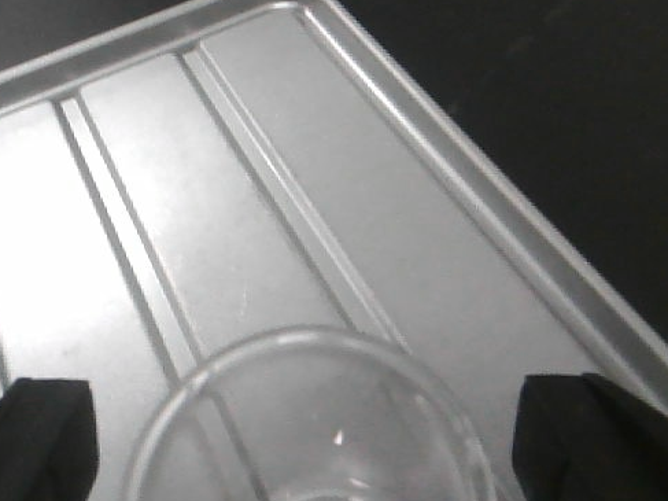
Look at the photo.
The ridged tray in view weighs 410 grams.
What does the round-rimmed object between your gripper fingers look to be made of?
Clear plastic or glass

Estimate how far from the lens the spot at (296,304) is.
It's about 18.1 cm away.

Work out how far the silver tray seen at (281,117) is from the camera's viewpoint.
21.4 cm from the camera.

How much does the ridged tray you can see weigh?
The ridged tray weighs 410 grams.

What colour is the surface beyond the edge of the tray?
Black or very dark

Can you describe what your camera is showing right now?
A clear, round-rimmed object is in front of a silvery, ridged tray on a dark surface, with dark gripper fingers at the lower left and right edges.

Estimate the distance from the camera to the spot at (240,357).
Looks like 17.8 cm.

